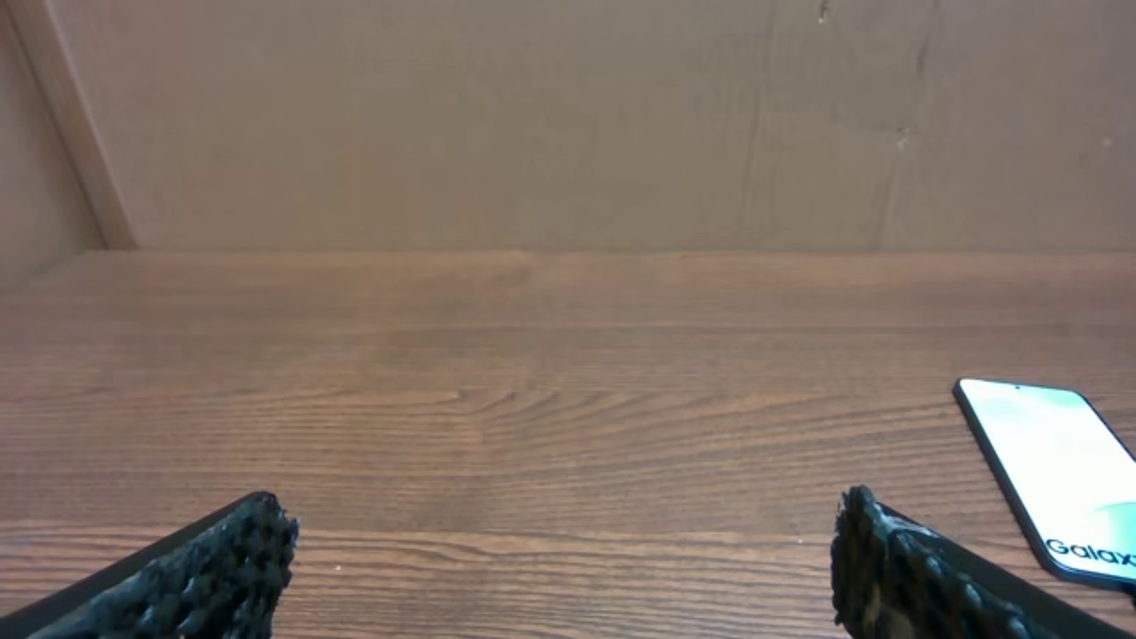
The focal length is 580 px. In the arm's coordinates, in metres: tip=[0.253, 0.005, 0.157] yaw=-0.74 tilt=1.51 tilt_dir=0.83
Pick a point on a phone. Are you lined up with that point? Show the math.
Phone: pixel (1062, 464)
Where the gripper would land, going straight down: below the image
Gap right in the image ≈ 0.281 m
Gap up in the image ≈ 0.178 m
Image right, in the arm's axes = (cos(yaw), sin(yaw)) = (cos(-0.74), sin(-0.74)) = (0.738, -0.674)
Image up, in the arm's axes = (-sin(yaw), cos(yaw)) = (0.674, 0.738)
Move = gap right × image right + gap up × image up = 0.281 × (0.738, -0.674) + 0.178 × (0.674, 0.738) = (0.327, -0.058) m
Target = tip + move = (0.253, 0.005) + (0.327, -0.058) = (0.580, -0.053) m
Distance to move = √(0.327² + (-0.058)²) = 0.332 m
Lined up (within 0.02 m)? 0.332 ≥ 0.02, so no
